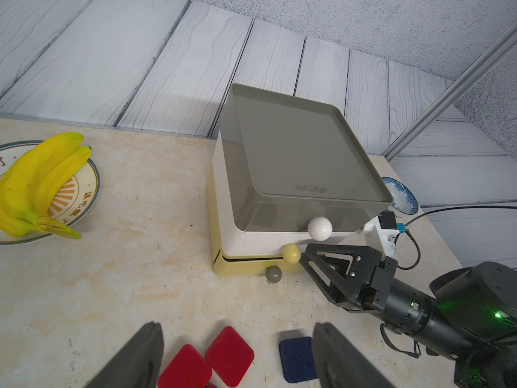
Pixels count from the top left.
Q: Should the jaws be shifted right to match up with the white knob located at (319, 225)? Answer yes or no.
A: yes
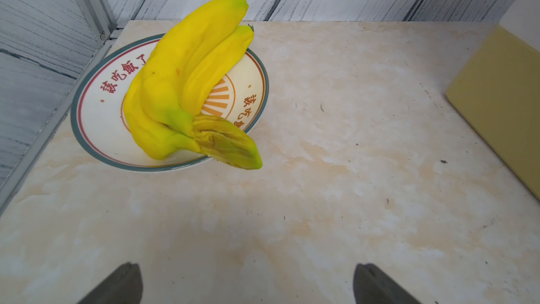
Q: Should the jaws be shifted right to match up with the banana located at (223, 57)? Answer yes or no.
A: no
